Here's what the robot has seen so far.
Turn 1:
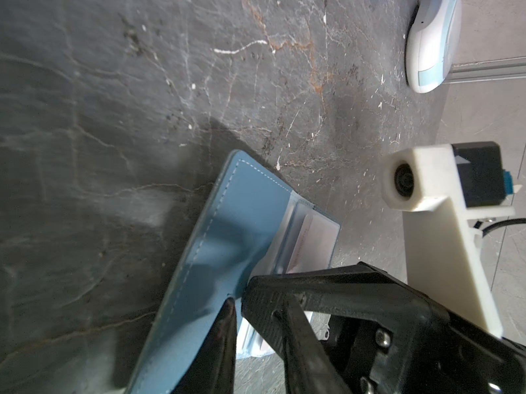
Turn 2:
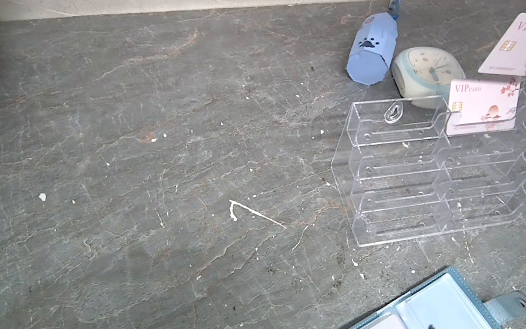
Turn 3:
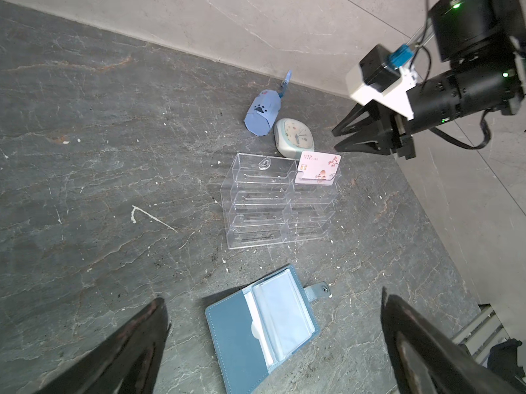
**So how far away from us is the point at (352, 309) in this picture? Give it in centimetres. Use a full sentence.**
The distance between the lens and the point at (352, 309) is 39.5 centimeters.

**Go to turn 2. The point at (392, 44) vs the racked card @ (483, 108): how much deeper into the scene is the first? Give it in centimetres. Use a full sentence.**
The point at (392, 44) is farther from the camera than the racked card @ (483, 108) by 11.7 centimeters.

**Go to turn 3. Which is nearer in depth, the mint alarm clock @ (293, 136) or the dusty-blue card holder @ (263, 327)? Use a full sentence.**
Of the two, the mint alarm clock @ (293, 136) and the dusty-blue card holder @ (263, 327), the one nearest the camera is the dusty-blue card holder.

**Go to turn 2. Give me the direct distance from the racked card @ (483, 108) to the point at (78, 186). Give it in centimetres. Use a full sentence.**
Measured point to point, the racked card @ (483, 108) and the point at (78, 186) are 44.9 centimeters apart.

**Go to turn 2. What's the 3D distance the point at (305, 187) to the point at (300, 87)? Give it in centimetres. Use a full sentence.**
distance from the point at (305, 187) to the point at (300, 87) is roughly 16.4 centimeters

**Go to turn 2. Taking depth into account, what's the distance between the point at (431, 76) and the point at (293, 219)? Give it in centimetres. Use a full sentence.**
A string stretched from the point at (431, 76) to the point at (293, 219) would measure 29.6 centimeters.

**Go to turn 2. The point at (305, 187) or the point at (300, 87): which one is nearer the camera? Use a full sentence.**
From the camera's viewpoint, the closer of the point at (305, 187) and the point at (300, 87) is the point at (305, 187).

